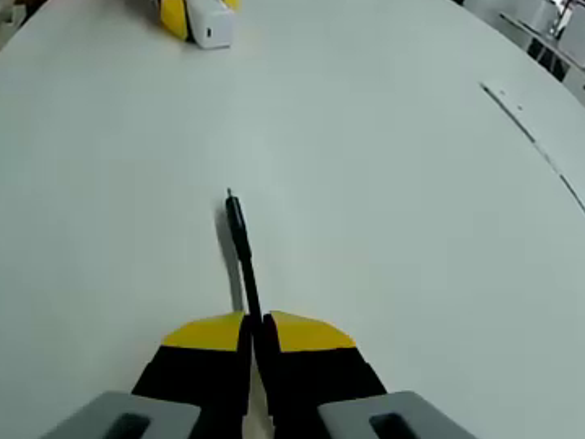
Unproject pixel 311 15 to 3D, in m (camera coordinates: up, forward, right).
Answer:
(0.266, 0.396, 0.030)

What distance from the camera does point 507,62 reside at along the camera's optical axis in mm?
588

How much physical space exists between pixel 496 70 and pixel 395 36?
0.757 feet

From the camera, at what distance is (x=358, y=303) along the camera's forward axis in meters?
0.154

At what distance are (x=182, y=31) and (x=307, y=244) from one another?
231 millimetres

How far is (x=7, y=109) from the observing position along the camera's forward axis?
0.162 m

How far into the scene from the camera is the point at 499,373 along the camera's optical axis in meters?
0.145

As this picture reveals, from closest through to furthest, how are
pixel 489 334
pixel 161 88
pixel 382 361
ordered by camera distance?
1. pixel 382 361
2. pixel 489 334
3. pixel 161 88

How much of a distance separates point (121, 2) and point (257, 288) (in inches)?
14.47

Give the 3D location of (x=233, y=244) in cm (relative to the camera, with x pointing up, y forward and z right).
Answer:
(-1.2, 15.6, -2.7)

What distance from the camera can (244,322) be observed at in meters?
0.109

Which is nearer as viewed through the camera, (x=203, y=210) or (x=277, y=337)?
(x=277, y=337)

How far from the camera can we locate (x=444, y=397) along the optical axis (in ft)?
0.434

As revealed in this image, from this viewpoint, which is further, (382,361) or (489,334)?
(489,334)

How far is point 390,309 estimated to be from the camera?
0.512 ft

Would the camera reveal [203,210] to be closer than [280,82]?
Yes

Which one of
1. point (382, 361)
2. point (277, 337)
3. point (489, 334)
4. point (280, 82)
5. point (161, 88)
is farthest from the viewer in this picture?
point (280, 82)

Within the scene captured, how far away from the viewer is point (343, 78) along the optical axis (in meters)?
0.291

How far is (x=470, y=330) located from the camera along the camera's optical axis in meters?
0.158

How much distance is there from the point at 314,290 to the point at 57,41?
29.7cm

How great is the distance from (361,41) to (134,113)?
11.84 inches

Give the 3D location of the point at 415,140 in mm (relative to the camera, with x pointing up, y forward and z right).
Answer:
(59, 256, 98)

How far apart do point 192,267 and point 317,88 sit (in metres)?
0.190
